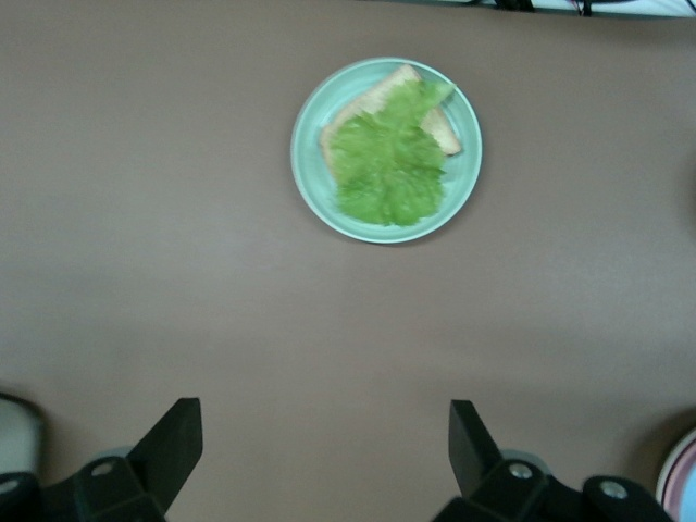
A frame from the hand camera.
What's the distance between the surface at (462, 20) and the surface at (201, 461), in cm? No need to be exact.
58 cm
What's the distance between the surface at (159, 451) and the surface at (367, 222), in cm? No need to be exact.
36 cm
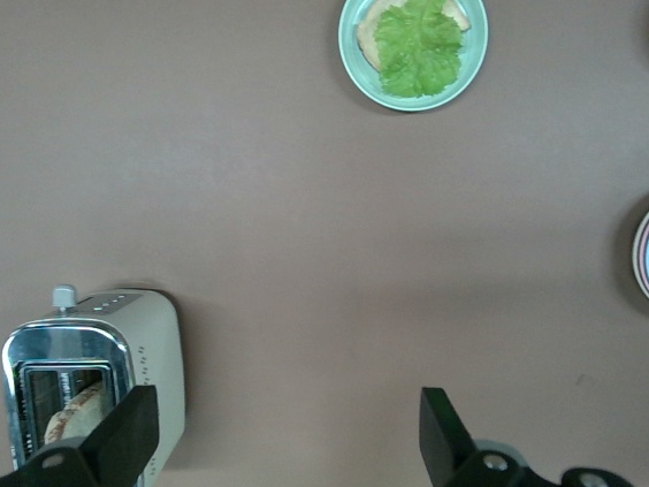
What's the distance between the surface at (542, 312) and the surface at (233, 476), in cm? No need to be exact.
54 cm
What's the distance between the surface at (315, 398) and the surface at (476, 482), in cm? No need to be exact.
62 cm
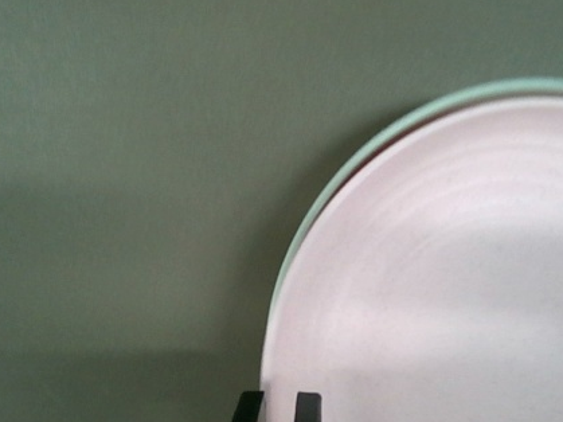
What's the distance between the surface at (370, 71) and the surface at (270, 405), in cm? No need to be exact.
13 cm
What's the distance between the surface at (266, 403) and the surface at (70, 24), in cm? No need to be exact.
15 cm
